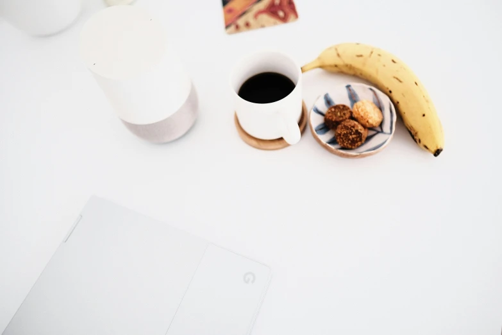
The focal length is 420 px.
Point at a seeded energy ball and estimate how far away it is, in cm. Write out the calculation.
Location: (351, 134)
Edges: (334, 134), (367, 134)
Apparent size = 367 − 334 = 33 px
Real size ≈ 3.9 cm
Distance from the camera = focal length × real size ÷ apparent size = 420 × 3.9 ÷ 33 = 49.6 cm
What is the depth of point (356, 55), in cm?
52.8
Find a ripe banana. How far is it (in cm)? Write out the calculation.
Location: (390, 85)
Edges: (333, 45), (443, 135)
Apparent size = √((443 − 333)² + (135 − 45)²) = 142 px
Real size ≈ 17.5 cm
Distance from the camera = focal length × real size ÷ apparent size = 420 × 17.5 ÷ 142 = 51.8 cm
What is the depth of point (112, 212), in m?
0.515
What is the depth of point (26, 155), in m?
0.562
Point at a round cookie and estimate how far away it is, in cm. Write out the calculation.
Location: (367, 113)
Edges: (354, 104), (381, 122)
Apparent size = √((381 − 354)² + (122 − 104)²) = 32 px
Real size ≈ 3.9 cm
Distance from the camera = focal length × real size ÷ apparent size = 420 × 3.9 ÷ 32 = 51.2 cm
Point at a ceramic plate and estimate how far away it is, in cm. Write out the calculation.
Location: (349, 100)
Edges: (309, 116), (395, 122)
Apparent size = √((395 − 309)² + (122 − 116)²) = 86 px
Real size ≈ 10.7 cm
Distance from the camera = focal length × real size ÷ apparent size = 420 × 10.7 ÷ 86 = 52.3 cm
